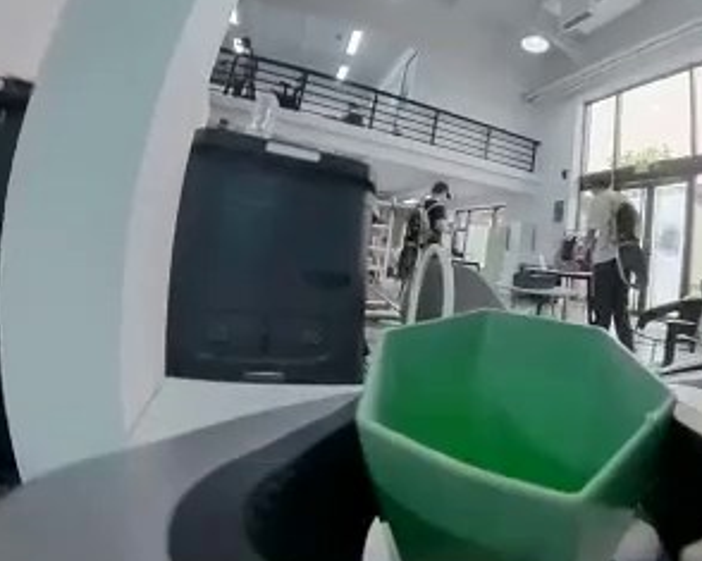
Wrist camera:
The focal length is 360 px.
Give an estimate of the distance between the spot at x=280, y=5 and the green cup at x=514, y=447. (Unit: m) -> 6.78 m
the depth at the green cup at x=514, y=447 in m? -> 0.11 m
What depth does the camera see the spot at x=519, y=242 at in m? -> 6.50 m
